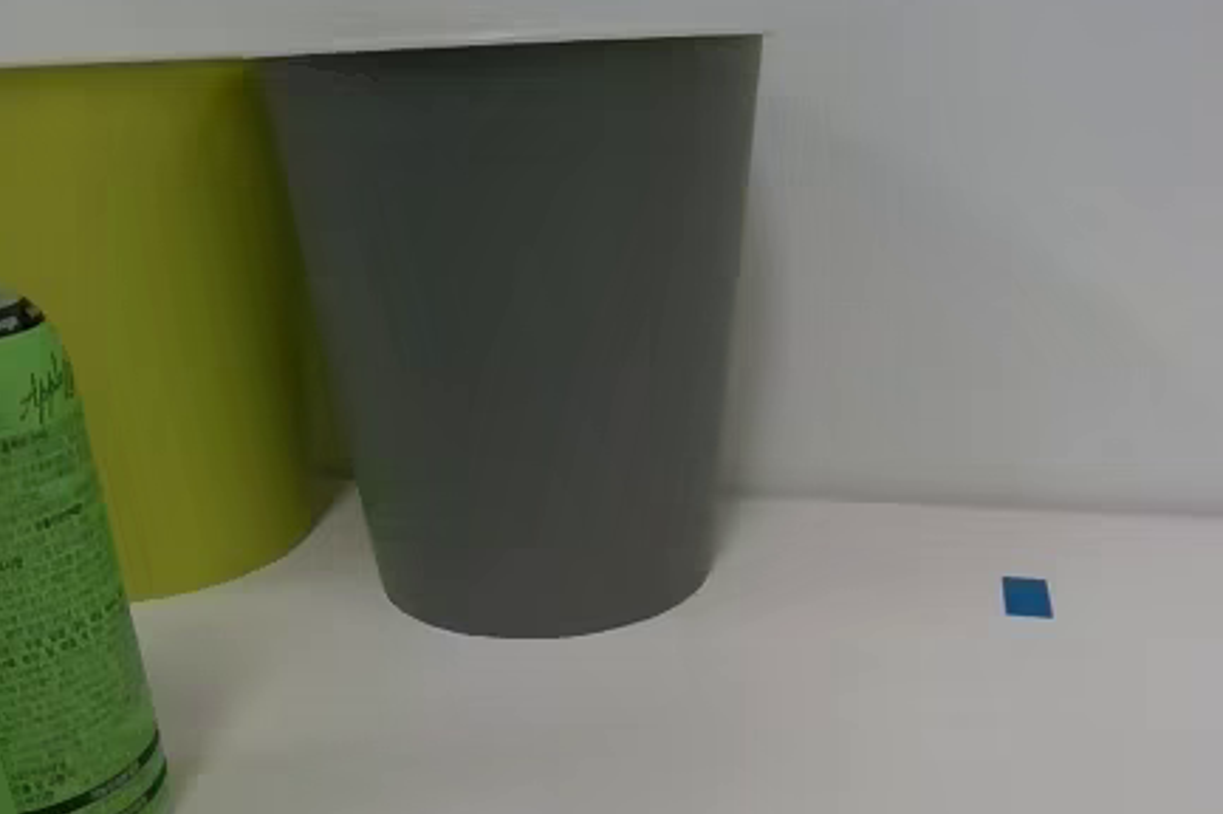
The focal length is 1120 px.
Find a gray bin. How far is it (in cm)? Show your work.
Position in the image: (526, 317)
Edges: (510, 47), (534, 635)
Apparent span = √((534 − 510)² + (635 − 47)²) = 588 px
Physical span ≈ 22.4 cm
Depth = focal length × physical span / apparent span = 1120 × 22.4 / 588 = 42.7 cm
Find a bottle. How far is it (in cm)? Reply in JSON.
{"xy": [40, 727], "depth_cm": 31.3}
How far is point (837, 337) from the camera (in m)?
0.559
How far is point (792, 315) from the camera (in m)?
0.558
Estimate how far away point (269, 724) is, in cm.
41.3
